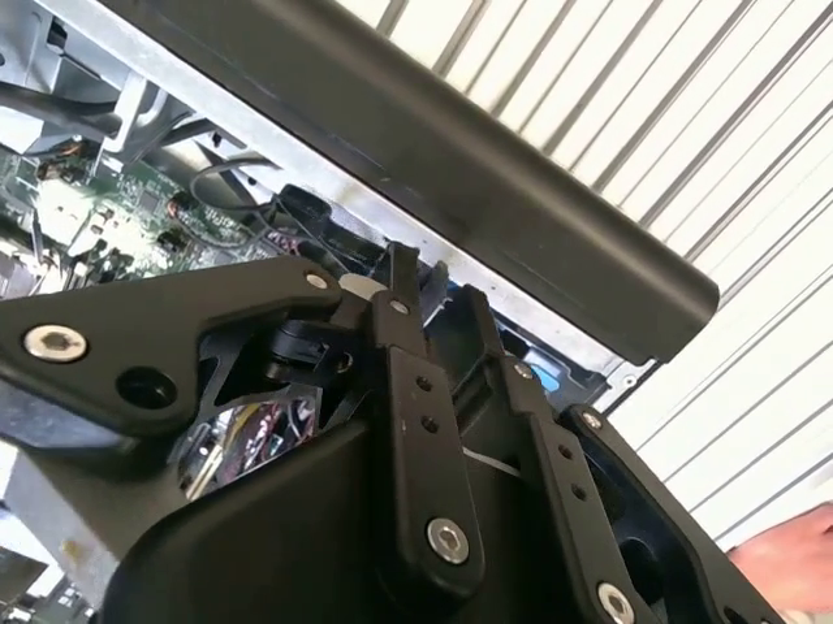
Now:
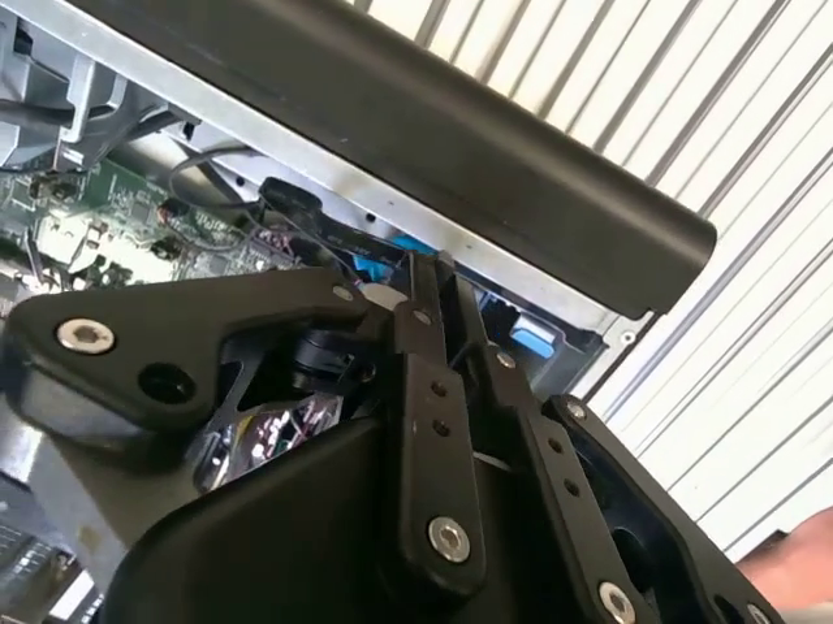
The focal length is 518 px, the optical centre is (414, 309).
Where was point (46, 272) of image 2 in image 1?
[45, 253]
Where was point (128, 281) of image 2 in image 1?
[129, 268]
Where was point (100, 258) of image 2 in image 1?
[102, 242]
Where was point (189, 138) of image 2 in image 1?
[216, 146]
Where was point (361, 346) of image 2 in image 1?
moved
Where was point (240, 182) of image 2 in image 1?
[251, 182]
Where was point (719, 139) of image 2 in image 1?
[709, 191]
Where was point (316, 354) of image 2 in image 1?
moved
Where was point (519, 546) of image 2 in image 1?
on the gripper
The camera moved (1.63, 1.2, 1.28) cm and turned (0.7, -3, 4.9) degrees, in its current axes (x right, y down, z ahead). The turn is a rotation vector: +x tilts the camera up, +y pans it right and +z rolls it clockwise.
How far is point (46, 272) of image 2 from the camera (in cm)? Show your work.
Match in image 1: (45, 253)
Lens distortion: small
With the camera's turn undone = (45, 253) rotated by (-0.7, 3, -4.9) degrees = (82, 291)
Parallax in x = 82 - 46 = 36 px
Pixels from centre = 82 - 414 = -332 px
Depth = (focal length · move right - pixels from centre · move ahead) / parallax = (518 · 1.63 - (-332) · 1.28) / 36 = (844.34 - (-424.96)) / 36 = 1269.3 / 36 = 35.3 cm
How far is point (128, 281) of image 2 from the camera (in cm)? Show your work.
Match in image 1: (129, 268)
Lens distortion: small
With the camera's turn undone = (129, 268) rotated by (-0.7, 3, -4.9) degrees = (161, 298)
Parallax in x = 161 - 128 = 33 px
Pixels from centre = 161 - 414 = -253 px
Depth = (focal length · move right - pixels from centre · move ahead) / parallax = (518 · 1.63 - (-253) · 1.28) / 33 = (844.34 - (-323.84)) / 33 = 1168.18 / 33 = 35.4 cm
